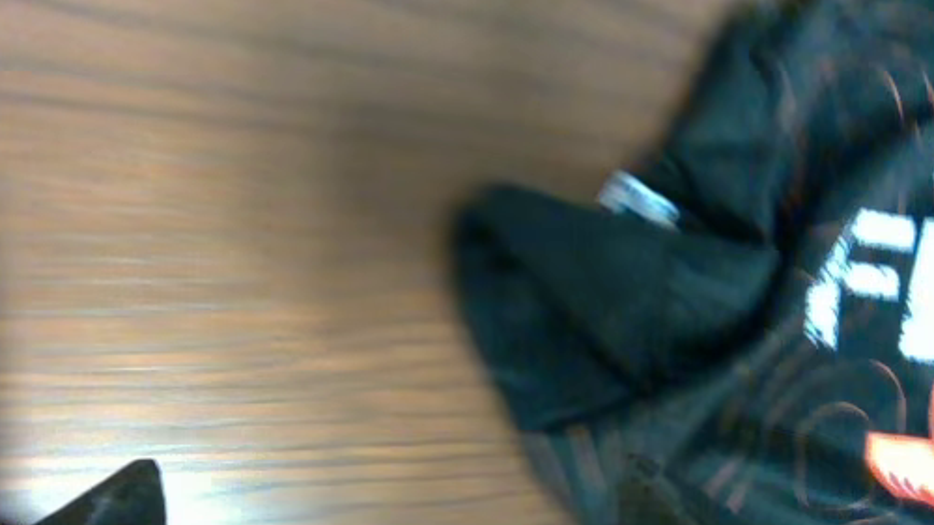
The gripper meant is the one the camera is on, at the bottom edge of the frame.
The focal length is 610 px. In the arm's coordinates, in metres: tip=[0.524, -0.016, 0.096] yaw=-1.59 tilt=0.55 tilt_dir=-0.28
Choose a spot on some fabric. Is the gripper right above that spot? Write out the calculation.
Fabric: at (733, 352)
Spot straight below the gripper: (335, 426)
Error right in the image: about 0.144 m
Error up in the image: about 0.025 m
Image right, in the arm's axes = (cos(yaw), sin(yaw)) = (cos(-1.59), sin(-1.59)) = (-0.019, -1.000)
Image up, in the arm's axes = (-sin(yaw), cos(yaw)) = (1.000, -0.019)
Move = error right * image right + error up * image up = 0.144 * (-0.019, -1.000) + 0.025 * (1.000, -0.019) = (0.022, -0.144) m
New position = tip + move = (0.524, -0.016) + (0.022, -0.144) = (0.546, -0.160) m
Distance to move = sqrt(0.022^2 + (-0.144)^2) = 0.146 m
Lined up (within 0.02 m)? 0.146 >= 0.02, so no
